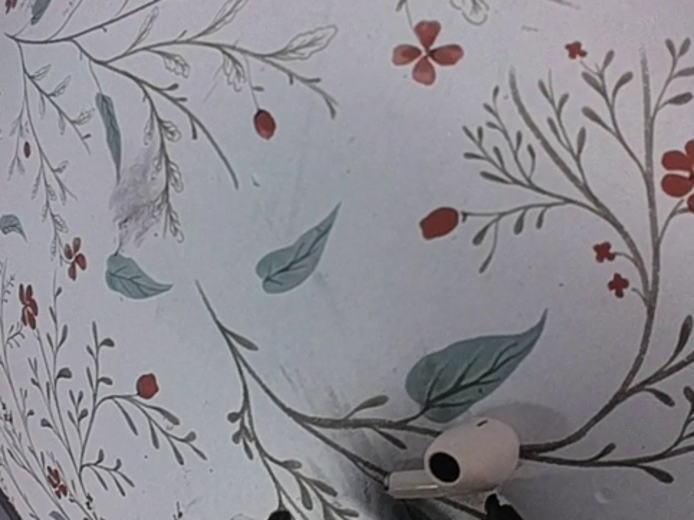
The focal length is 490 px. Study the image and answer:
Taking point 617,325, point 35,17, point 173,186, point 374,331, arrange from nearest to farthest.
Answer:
1. point 617,325
2. point 374,331
3. point 173,186
4. point 35,17

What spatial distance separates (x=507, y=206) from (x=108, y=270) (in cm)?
12.1

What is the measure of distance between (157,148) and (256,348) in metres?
0.064

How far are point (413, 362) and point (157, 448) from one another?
0.298ft

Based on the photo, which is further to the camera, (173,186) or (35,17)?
(35,17)

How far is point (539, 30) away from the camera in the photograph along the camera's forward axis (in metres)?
0.084

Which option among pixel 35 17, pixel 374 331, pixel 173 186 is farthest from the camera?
pixel 35 17

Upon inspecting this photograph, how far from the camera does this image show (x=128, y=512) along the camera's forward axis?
5.86 inches

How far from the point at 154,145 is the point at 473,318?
0.100 m

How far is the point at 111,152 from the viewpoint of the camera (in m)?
0.143

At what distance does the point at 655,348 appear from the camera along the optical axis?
76 millimetres

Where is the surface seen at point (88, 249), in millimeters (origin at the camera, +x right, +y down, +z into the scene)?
(-87, -4, 150)

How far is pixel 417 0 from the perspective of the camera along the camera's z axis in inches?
3.76

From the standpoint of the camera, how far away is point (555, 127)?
8.4 centimetres

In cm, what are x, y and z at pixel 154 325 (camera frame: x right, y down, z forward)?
(-5.6, 1.8, 13.4)

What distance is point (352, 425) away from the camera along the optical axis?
0.105m

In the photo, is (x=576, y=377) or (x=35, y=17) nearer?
(x=576, y=377)

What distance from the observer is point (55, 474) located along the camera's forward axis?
17.4 cm

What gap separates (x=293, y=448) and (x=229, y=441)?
21 mm

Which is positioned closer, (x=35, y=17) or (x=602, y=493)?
(x=602, y=493)

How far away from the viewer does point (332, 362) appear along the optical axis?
0.107m

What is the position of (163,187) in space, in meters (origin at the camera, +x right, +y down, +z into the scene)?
(-0.052, -0.021, 0.131)

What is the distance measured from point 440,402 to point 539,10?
82 mm
